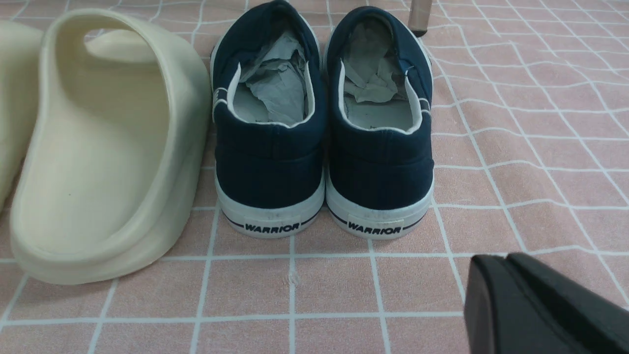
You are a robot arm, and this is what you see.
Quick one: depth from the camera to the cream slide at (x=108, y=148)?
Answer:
305 millimeters
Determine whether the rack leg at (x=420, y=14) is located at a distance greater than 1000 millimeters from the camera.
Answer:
nope
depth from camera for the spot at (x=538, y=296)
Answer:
96 millimeters
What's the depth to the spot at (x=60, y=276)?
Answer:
237 millimeters
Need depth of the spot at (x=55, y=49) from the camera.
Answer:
292 millimeters
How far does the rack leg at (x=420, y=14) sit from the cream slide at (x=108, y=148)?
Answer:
357 millimeters
